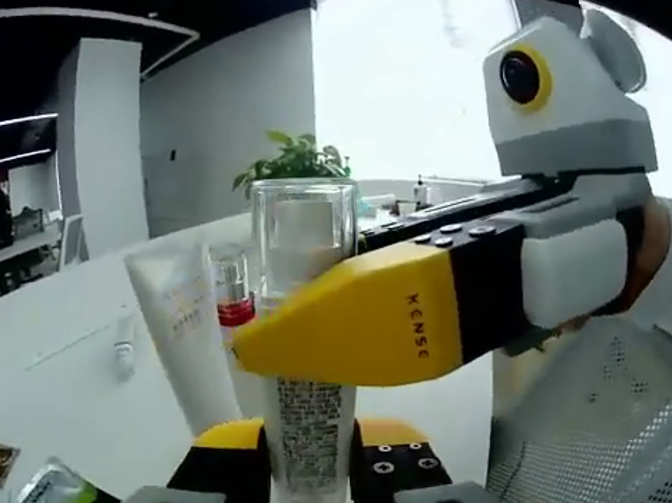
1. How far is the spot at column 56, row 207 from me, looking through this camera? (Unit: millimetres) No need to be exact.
3480 mm
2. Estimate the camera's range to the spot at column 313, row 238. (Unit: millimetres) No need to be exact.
70 mm
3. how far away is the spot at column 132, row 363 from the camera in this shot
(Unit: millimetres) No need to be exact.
300 mm
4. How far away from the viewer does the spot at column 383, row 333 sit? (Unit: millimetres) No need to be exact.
52 mm
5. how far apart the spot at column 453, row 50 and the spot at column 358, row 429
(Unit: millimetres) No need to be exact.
2644 mm
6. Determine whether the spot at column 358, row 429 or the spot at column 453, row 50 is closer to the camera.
The spot at column 358, row 429
